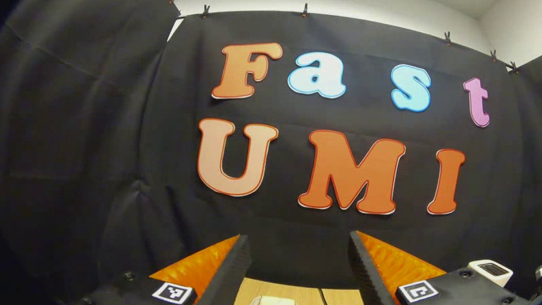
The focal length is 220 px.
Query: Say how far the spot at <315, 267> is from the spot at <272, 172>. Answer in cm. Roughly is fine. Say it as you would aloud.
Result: Forty-five centimetres
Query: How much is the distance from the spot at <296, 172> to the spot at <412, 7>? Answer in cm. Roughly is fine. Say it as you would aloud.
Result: Two hundred thirty centimetres
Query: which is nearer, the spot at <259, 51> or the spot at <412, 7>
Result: The spot at <259, 51>
